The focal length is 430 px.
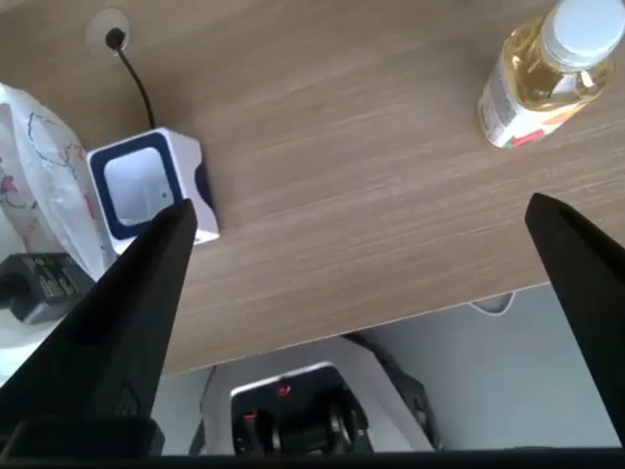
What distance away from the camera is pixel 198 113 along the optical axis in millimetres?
474

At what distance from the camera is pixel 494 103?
12.86 inches

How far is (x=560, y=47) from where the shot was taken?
23.1 cm

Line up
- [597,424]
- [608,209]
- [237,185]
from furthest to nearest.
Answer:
[597,424], [237,185], [608,209]

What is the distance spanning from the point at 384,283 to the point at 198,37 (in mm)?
338

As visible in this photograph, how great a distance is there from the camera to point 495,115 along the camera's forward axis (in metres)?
0.335

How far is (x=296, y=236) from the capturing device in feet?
1.452

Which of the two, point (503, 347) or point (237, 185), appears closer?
point (237, 185)

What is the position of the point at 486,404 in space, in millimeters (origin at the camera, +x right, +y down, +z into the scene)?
(449, 438, 1083)

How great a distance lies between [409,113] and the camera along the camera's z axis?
42.2 cm

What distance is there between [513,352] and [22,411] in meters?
1.187

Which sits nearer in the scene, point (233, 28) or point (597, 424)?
point (233, 28)

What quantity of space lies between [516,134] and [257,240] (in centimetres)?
26.4

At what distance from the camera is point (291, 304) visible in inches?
17.34

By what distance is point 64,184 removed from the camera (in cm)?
43.4

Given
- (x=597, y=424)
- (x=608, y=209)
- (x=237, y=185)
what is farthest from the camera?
(x=597, y=424)

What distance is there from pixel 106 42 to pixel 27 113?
0.138m

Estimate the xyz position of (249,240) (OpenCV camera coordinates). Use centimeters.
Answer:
(-6.6, 0.7, 45.4)

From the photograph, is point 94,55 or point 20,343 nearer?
point 20,343

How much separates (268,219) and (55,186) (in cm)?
21.3

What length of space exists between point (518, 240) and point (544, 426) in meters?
0.895

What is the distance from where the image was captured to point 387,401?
35.06 inches

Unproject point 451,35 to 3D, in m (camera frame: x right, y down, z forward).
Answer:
(0.137, -0.196, 0.416)
